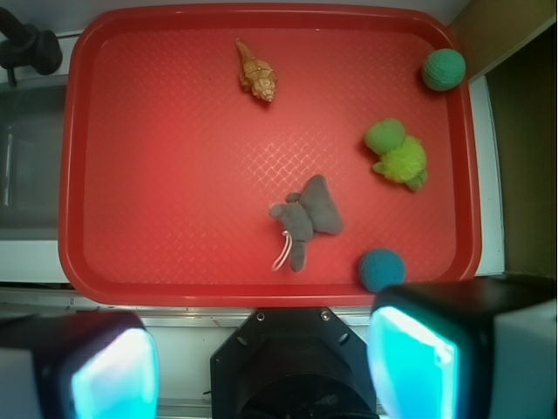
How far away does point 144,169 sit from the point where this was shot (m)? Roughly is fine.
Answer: 0.29
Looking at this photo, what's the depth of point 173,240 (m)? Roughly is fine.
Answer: 0.29
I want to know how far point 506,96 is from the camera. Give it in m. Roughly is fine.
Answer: 0.30
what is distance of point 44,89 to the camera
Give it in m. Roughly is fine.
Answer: 0.30
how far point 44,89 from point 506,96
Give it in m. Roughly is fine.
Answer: 0.52
